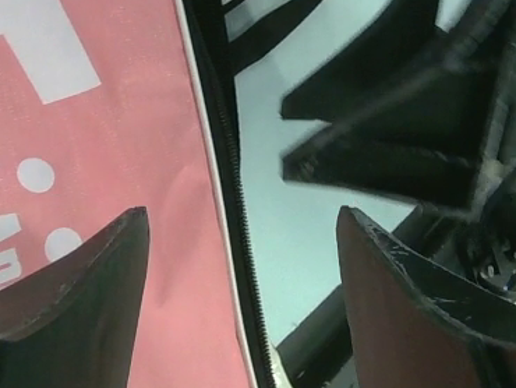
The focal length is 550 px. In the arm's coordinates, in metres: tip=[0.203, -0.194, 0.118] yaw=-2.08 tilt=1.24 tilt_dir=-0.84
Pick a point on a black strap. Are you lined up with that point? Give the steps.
Black strap: at (268, 32)
Where the gripper would land if it went straight down: (100, 225)
Offset right in the image ≈ 0.125 m
Offset up in the image ≈ 0.126 m
Image right, in the arm's axes = (cos(yaw), sin(yaw)) = (cos(-2.08), sin(-2.08)) = (-0.487, -0.873)
Image up, in the arm's axes = (-sin(yaw), cos(yaw)) = (0.873, -0.487)
Move = offset right * image right + offset up * image up = 0.125 * (-0.487, -0.873) + 0.126 * (0.873, -0.487) = (0.049, -0.170) m
New position = tip + move = (0.203, -0.194) + (0.049, -0.170) = (0.252, -0.364) m
Distance to move = sqrt(0.049^2 + (-0.170)^2) = 0.177 m
Lined up (within 0.02 m)? 0.177 >= 0.02, so no
